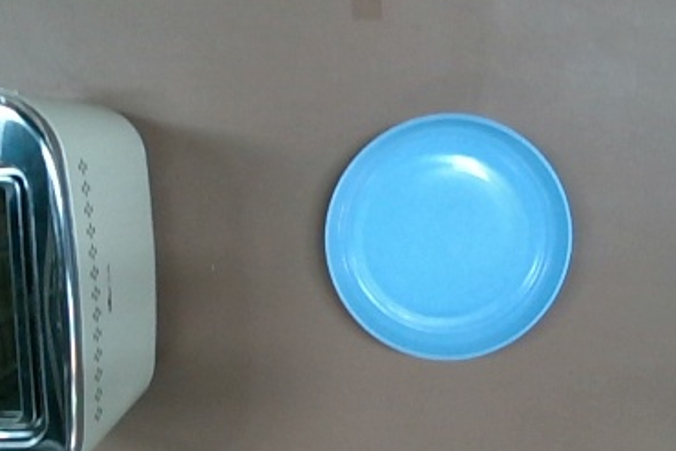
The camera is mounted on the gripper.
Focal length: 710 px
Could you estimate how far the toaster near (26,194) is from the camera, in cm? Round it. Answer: 40 centimetres
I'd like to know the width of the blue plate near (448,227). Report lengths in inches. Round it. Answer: 8 inches
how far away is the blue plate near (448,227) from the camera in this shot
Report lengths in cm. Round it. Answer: 58 centimetres
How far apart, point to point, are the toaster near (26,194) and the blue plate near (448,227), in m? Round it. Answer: 0.32 metres
